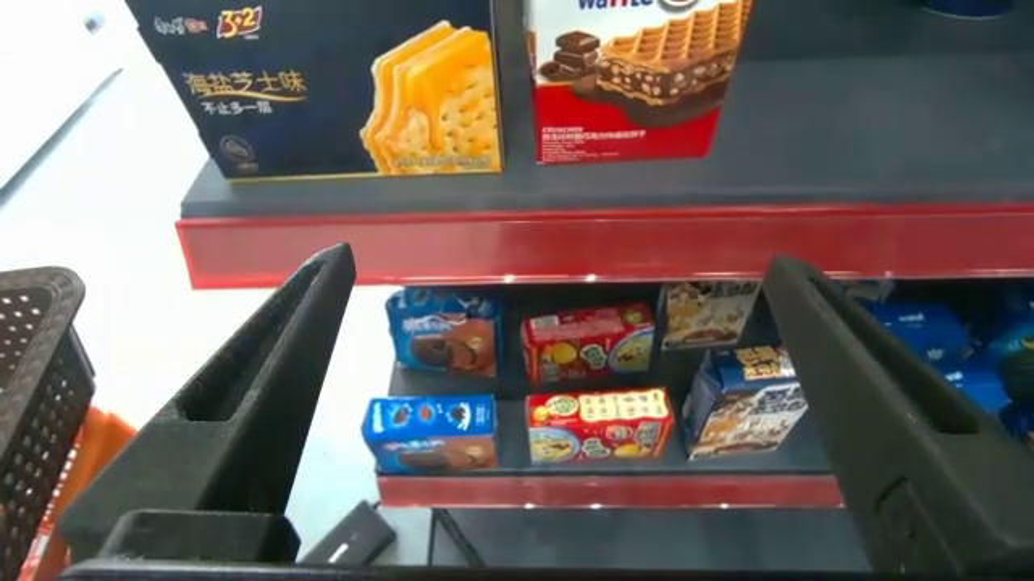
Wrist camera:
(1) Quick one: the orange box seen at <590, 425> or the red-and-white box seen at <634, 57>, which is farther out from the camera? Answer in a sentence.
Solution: Of the two, the red-and-white box seen at <634, 57> and the orange box seen at <590, 425>, the farther is the orange box.
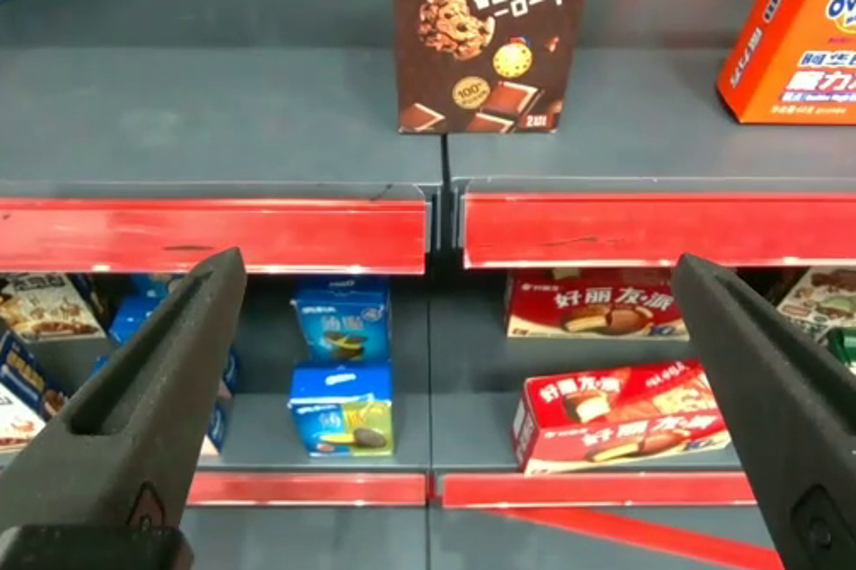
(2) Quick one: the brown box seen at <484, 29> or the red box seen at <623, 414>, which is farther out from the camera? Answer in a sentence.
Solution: Of the two, the red box seen at <623, 414> and the brown box seen at <484, 29>, the farther is the red box.
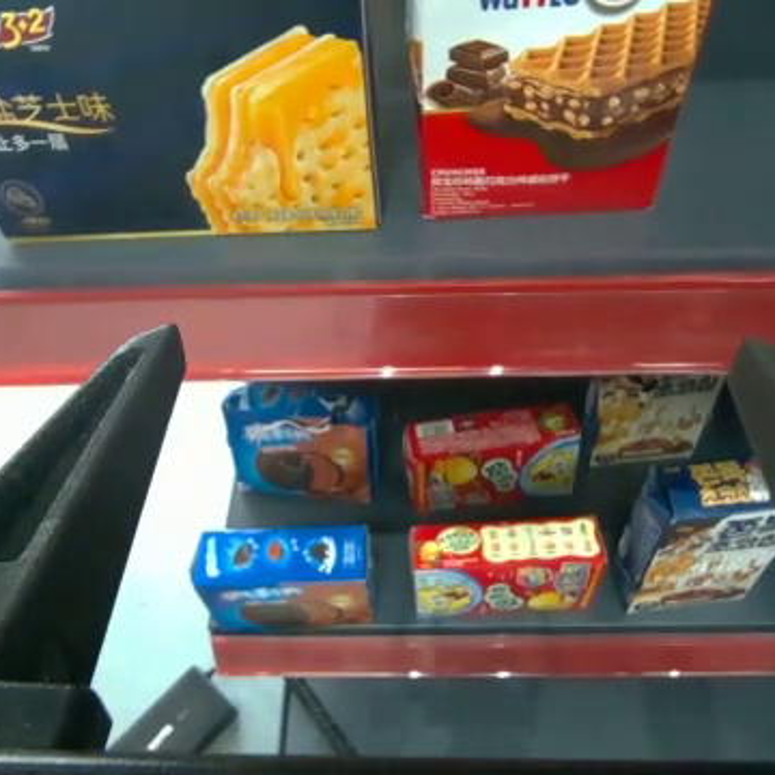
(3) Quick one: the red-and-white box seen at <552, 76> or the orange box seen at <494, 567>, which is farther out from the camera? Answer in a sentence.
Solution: Of the two, the orange box seen at <494, 567> and the red-and-white box seen at <552, 76>, the farther is the orange box.
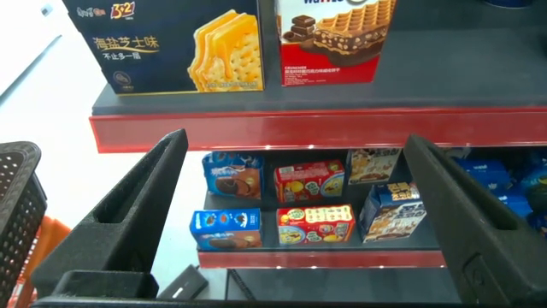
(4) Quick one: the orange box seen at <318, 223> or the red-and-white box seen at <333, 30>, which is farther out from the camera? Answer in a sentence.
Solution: Of the two, the red-and-white box seen at <333, 30> and the orange box seen at <318, 223>, the farther is the orange box.
